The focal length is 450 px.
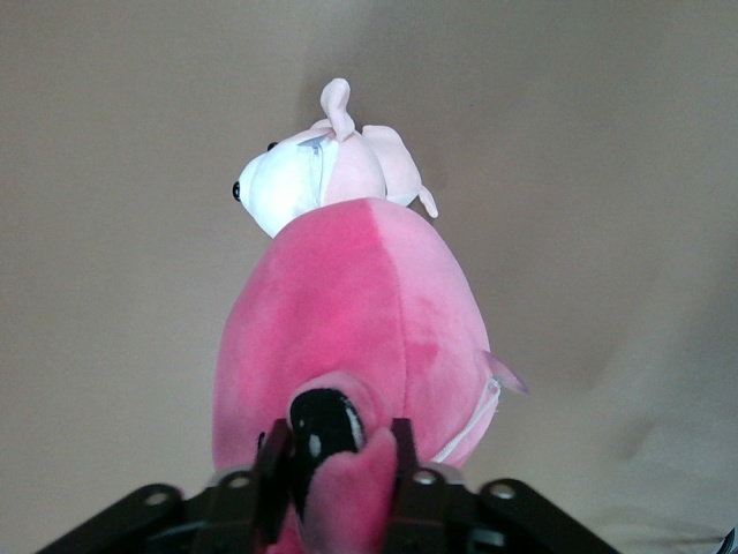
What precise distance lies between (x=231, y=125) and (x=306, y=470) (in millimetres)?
400

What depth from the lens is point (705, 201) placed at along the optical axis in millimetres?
488

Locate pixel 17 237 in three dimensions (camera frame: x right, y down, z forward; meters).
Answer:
(-0.389, -0.046, 0.486)

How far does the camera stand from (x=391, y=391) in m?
0.151

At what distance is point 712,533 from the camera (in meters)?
0.705

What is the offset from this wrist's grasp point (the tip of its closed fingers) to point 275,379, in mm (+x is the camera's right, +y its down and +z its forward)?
(-25, -23, 1)

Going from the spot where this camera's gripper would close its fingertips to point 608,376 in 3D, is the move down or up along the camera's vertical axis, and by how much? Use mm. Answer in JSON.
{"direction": "down", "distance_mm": 68}

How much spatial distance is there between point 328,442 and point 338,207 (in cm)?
11.7

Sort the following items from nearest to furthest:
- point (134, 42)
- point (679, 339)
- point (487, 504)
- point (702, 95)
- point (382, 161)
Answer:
point (487, 504), point (382, 161), point (134, 42), point (702, 95), point (679, 339)

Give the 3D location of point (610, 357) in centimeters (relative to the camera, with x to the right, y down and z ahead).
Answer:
(30.5, 10.0, 56.6)

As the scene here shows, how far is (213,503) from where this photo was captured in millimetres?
106

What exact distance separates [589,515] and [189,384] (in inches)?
24.47

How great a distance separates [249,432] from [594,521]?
72.8 cm

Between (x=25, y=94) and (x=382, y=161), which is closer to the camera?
(x=382, y=161)

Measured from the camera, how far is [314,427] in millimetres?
134

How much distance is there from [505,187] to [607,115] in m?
0.121

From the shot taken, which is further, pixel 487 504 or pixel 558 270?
pixel 558 270

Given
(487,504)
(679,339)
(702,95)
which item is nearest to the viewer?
(487,504)

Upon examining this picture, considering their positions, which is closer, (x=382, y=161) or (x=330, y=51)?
(x=382, y=161)

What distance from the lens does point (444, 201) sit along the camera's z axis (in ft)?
1.580

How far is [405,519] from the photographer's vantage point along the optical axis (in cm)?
9.3

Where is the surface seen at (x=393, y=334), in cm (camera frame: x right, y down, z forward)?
(0.8, 2.0, 16.3)

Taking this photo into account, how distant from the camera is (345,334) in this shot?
0.165 metres

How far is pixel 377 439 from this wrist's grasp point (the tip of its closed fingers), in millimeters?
39

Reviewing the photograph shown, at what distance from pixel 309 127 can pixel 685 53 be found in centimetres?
37.4

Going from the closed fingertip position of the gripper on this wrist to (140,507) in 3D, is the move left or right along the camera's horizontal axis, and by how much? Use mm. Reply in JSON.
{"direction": "left", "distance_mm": 44}

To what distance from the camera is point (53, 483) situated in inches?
24.70
